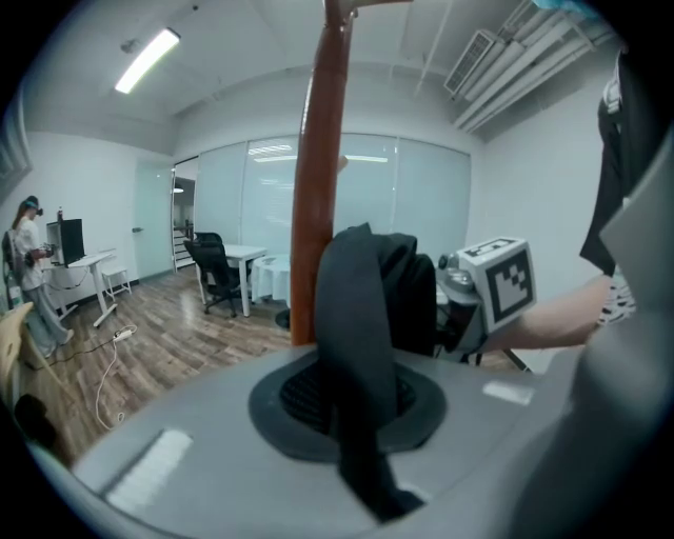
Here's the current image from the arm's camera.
distance from camera to the point at (263, 284): 139 cm
black garment (x, y): (362, 346)
